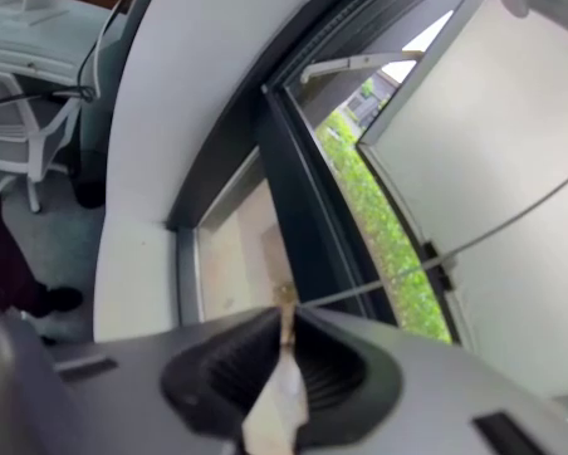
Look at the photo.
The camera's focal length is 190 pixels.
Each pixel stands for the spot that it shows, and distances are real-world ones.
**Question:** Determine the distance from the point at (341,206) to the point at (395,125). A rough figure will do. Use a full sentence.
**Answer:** Going straight from the point at (341,206) to the point at (395,125) covers 42 centimeters.

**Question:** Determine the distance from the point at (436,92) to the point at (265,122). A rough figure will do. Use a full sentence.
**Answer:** Going straight from the point at (436,92) to the point at (265,122) covers 41 centimeters.

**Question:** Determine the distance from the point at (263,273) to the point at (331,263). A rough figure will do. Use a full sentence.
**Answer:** Going straight from the point at (263,273) to the point at (331,263) covers 77 centimeters.

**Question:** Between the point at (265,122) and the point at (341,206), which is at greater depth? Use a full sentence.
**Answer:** Of the two, the point at (265,122) and the point at (341,206), the farther is the point at (265,122).

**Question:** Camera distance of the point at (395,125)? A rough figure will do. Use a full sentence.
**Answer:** The point at (395,125) lies at roughly 43 centimeters from the camera.

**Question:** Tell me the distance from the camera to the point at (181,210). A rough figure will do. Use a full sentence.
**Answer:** The z-distance from the camera to the point at (181,210) is 67 centimeters.

